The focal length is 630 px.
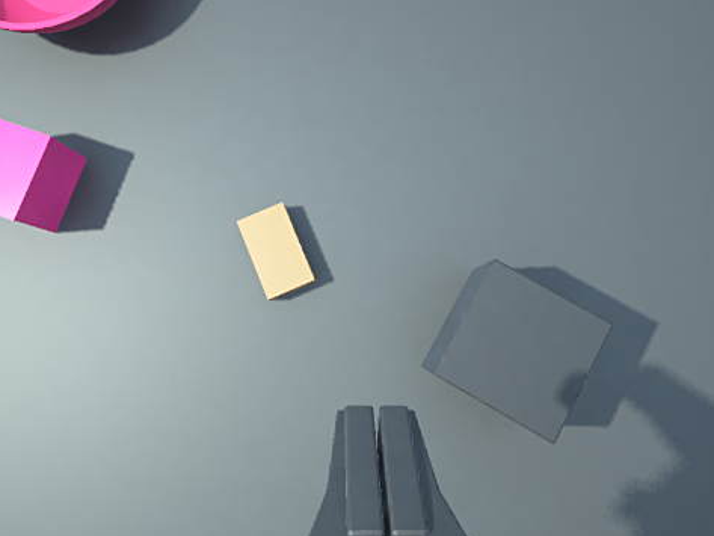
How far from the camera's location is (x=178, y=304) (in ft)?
0.936

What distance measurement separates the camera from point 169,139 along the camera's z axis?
11.50 inches

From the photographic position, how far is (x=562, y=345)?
0.235 meters

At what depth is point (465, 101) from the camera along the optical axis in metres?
0.294

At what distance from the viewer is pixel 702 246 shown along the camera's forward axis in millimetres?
288

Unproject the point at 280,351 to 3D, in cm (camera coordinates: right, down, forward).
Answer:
(-3.4, 3.6, 28.4)

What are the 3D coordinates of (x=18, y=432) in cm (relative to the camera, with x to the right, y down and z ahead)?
(-14.8, 7.2, 28.0)

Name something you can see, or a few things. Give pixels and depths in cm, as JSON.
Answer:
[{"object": "block", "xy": [518, 348], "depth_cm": 23.5}]

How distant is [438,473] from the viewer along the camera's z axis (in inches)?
10.98

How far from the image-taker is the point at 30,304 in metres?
0.285

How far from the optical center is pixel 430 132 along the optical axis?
0.959 ft
